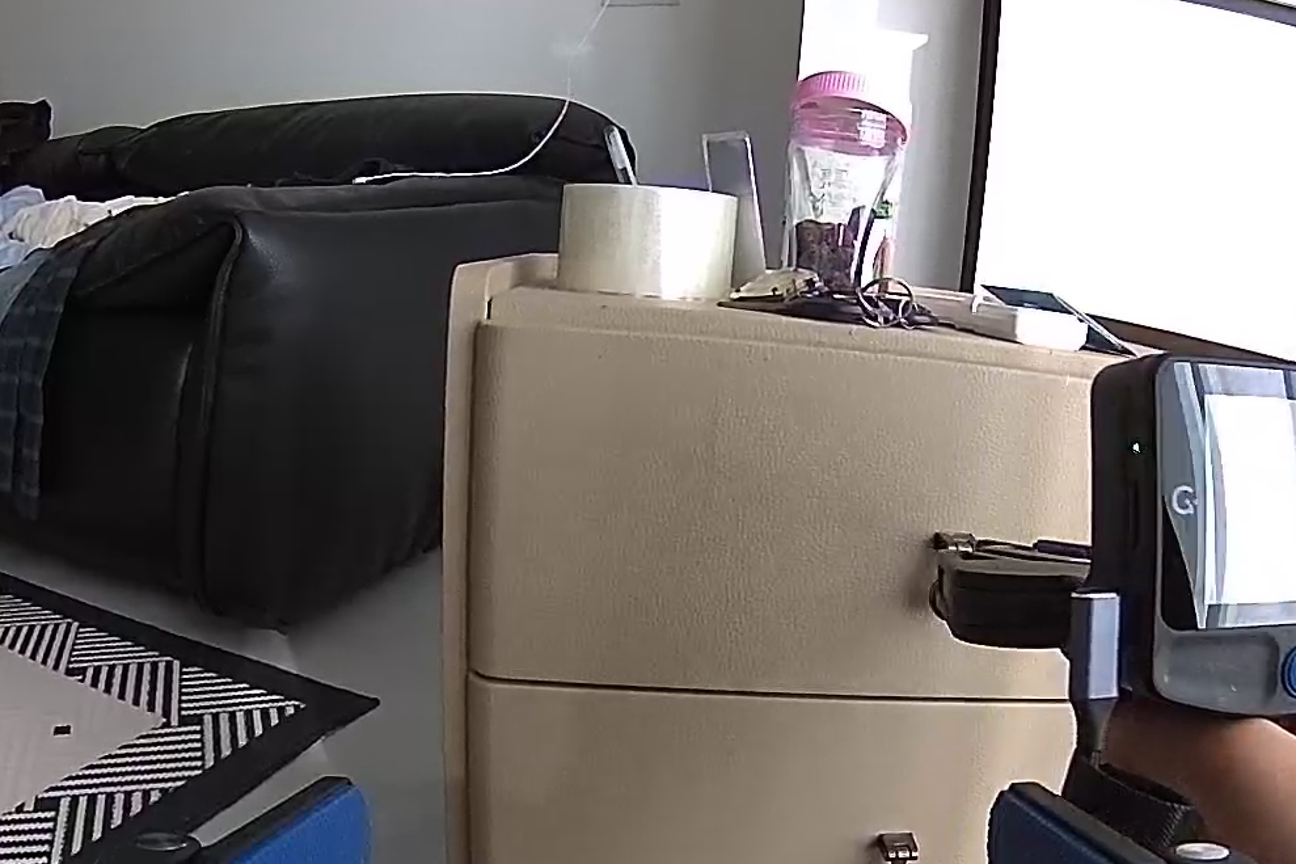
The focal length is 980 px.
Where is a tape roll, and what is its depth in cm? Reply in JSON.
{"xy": [659, 243], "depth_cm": 46.3}
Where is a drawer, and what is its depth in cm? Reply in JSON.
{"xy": [629, 817], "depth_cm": 46.0}
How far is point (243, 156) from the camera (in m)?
1.81
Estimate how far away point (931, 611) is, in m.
0.43
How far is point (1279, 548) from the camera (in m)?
0.19
